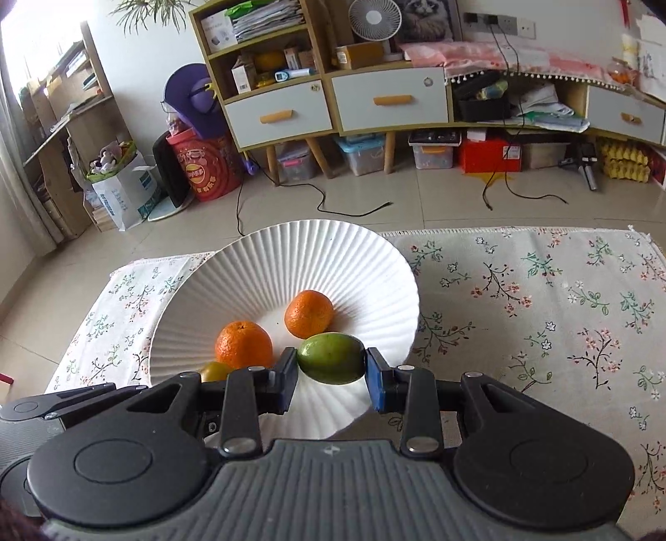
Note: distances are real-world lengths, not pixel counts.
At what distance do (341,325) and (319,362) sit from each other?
0.095 meters

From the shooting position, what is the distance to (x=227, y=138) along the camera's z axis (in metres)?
1.175

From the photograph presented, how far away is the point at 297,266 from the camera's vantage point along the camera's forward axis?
0.271 metres

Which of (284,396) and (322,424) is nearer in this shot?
(284,396)

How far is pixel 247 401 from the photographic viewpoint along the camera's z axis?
0.076 metres

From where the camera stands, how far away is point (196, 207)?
125.0 centimetres

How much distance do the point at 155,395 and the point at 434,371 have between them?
17.8 centimetres

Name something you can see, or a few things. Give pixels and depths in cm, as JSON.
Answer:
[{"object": "olive fruit", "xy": [214, 371], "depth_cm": 18.1}, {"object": "white ribbed plate", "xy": [333, 250], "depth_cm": 26.1}, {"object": "floral tablecloth", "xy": [541, 300], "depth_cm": 21.4}, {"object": "green fruit", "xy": [332, 358], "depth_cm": 13.0}]

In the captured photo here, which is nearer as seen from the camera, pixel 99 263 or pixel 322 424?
pixel 322 424

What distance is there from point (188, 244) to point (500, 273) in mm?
1063

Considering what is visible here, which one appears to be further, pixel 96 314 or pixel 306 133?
pixel 306 133

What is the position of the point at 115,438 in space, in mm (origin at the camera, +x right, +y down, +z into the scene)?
(-46, 33, 48)

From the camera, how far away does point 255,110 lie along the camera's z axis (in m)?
0.923

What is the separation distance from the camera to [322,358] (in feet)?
0.427

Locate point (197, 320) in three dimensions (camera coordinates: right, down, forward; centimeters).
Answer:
(-11.4, 3.2, 24.8)

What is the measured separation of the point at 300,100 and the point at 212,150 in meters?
0.462

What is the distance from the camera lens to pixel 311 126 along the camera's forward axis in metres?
0.954

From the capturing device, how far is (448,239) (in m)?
0.280
